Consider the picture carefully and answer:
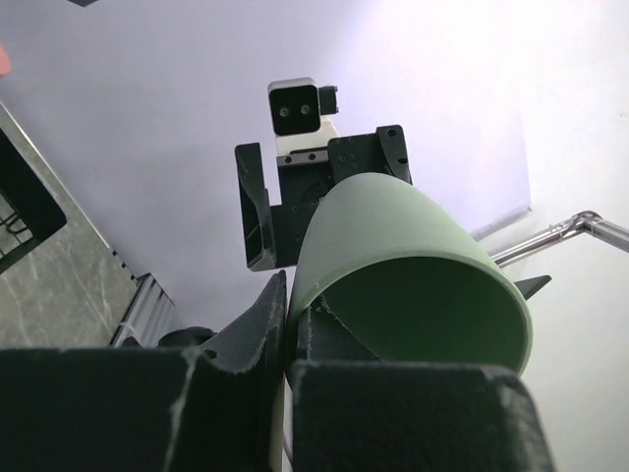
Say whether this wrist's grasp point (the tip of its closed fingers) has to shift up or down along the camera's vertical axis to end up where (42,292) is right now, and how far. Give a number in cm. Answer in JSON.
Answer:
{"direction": "down", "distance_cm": 5.2}

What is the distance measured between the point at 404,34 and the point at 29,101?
2.166 feet

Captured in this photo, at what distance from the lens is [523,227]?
0.975 metres

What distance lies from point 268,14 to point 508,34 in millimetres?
474

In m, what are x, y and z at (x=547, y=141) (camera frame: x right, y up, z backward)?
(0.545, 0.226, -0.885)

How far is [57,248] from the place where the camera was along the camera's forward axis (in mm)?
558

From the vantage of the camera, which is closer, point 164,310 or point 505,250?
point 164,310

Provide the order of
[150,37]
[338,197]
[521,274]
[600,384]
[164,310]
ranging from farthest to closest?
[600,384] → [521,274] → [164,310] → [150,37] → [338,197]

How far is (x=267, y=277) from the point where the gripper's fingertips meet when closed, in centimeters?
70.4

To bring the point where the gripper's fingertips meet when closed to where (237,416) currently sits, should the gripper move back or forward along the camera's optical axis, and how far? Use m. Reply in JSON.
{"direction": "back", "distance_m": 0.096}

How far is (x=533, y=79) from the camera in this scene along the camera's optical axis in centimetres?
80.8

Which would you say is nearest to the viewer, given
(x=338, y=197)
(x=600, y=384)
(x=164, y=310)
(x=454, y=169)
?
(x=338, y=197)

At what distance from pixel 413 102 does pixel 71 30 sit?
608mm

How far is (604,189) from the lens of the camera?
98.3 centimetres

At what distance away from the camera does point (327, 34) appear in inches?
26.53

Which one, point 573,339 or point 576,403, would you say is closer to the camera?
point 573,339

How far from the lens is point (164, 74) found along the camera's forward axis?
25.56 inches

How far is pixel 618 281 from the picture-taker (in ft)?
3.617

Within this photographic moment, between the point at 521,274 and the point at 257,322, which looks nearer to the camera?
the point at 257,322

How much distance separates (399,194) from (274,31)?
618mm

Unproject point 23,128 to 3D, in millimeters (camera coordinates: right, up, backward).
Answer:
(-490, 186, -642)

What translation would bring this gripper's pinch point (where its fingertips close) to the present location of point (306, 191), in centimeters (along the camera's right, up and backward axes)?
(0.0, 5.7, -17.5)

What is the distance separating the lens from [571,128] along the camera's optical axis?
886 mm

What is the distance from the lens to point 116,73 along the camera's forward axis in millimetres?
637

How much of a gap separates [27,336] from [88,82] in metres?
0.425

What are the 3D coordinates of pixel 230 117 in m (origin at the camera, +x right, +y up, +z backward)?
(-0.150, 0.219, -0.696)

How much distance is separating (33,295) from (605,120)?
117.7 cm
